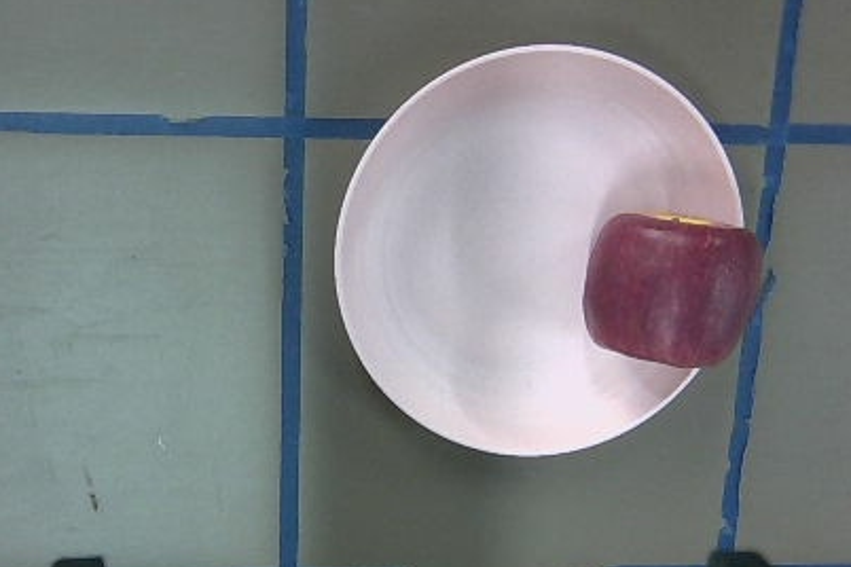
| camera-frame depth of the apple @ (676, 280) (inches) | 17 |
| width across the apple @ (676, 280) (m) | 0.07 |
